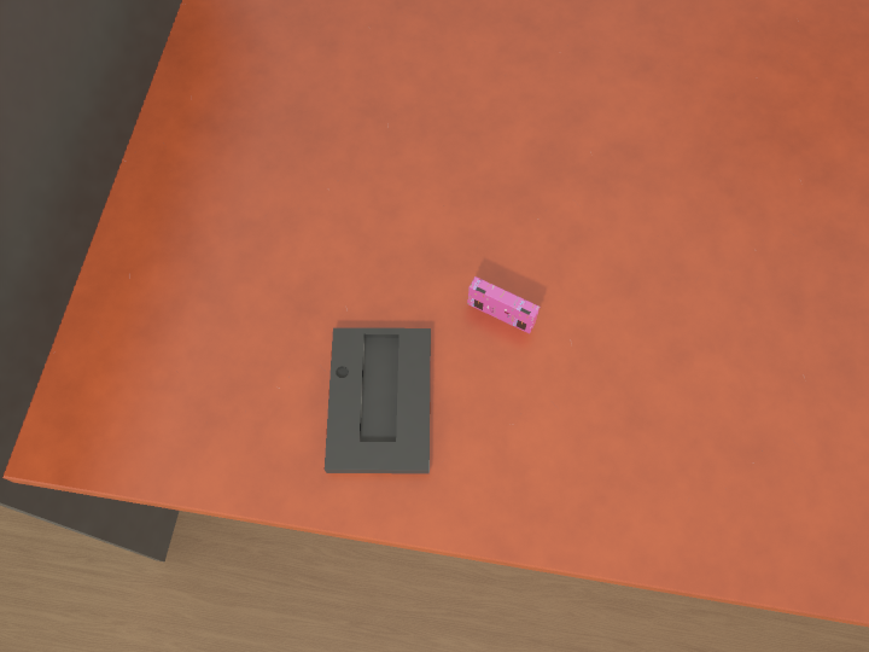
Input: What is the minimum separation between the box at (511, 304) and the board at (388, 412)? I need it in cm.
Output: 6.0 centimeters.
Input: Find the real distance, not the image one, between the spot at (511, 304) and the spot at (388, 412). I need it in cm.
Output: 19.1 centimeters.
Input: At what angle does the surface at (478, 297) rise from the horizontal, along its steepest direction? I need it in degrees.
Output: 89 deg.
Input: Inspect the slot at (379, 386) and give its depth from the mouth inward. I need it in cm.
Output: 1.1 centimeters.
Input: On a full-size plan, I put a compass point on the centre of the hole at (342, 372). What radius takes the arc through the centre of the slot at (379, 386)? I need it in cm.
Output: 4.8 centimeters.
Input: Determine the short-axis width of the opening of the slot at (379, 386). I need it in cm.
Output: 4.2 centimeters.
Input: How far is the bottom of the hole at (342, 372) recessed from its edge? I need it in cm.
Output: 0.7 centimeters.
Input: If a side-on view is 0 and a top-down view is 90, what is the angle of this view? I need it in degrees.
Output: 67 deg.
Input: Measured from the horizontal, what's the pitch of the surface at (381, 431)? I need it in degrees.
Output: 0 deg.
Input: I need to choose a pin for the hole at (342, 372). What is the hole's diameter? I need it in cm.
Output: 1.5 centimeters.
